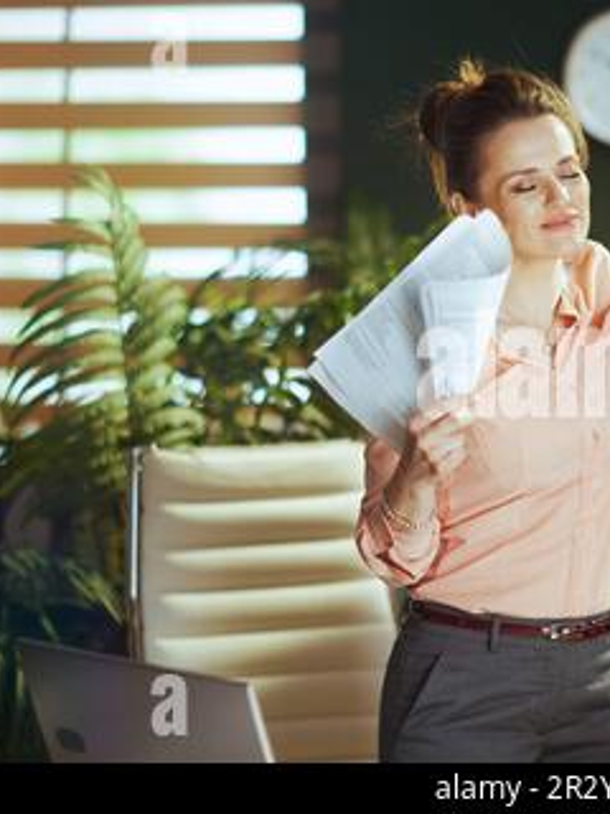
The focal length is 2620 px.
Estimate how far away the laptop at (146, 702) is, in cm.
334.0
